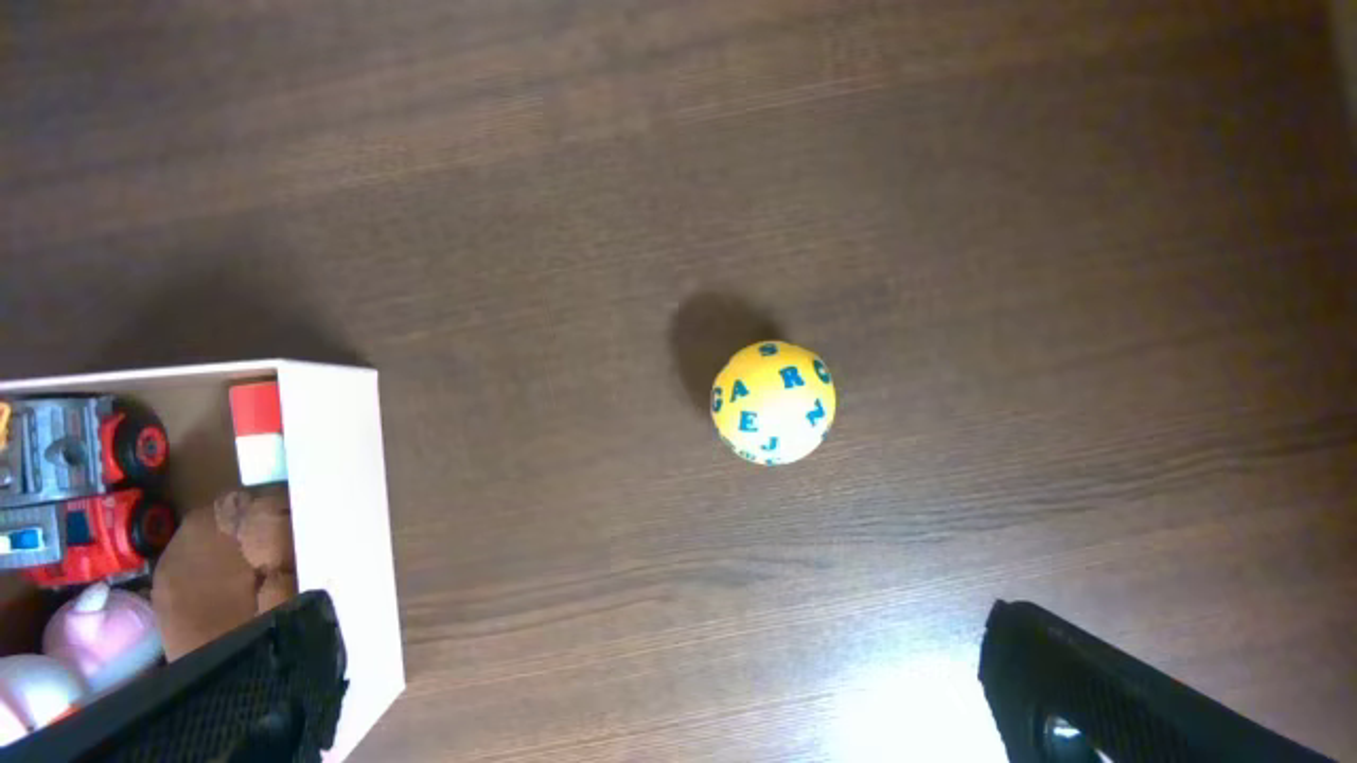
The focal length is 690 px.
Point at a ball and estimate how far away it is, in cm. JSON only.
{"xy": [774, 401], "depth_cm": 34.2}
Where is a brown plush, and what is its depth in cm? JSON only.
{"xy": [223, 579], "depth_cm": 32.1}
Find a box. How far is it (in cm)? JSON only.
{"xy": [331, 405], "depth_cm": 33.8}
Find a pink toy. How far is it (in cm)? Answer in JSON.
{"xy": [100, 636], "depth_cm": 34.2}
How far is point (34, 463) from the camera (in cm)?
32.2
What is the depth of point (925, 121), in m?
0.417
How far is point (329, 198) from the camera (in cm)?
40.3
